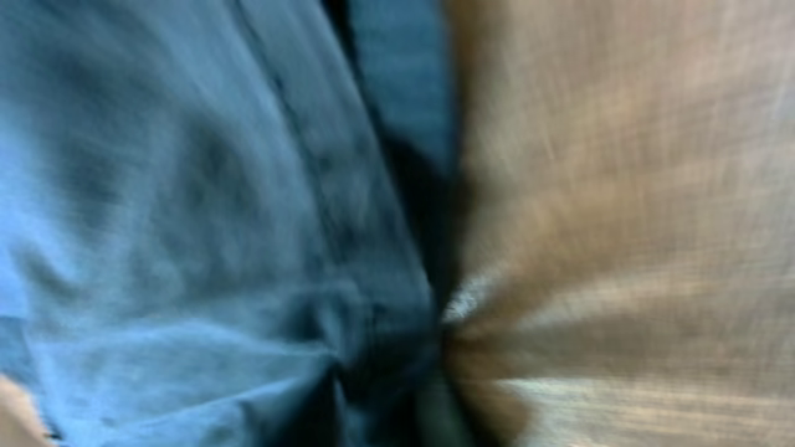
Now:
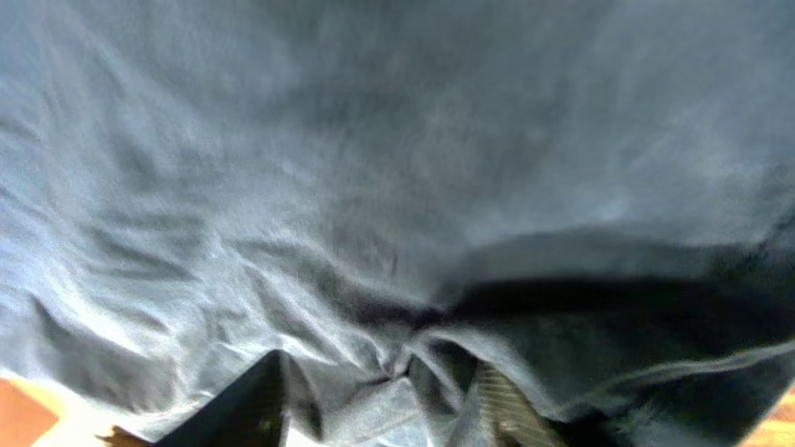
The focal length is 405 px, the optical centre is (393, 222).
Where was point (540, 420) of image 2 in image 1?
on the gripper
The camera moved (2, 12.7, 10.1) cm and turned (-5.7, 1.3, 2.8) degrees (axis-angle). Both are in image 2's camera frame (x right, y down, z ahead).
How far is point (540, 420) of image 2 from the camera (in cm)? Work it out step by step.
Same point in image 1: it moves with the camera, so can't triangulate
Depth ≈ 6.3 cm
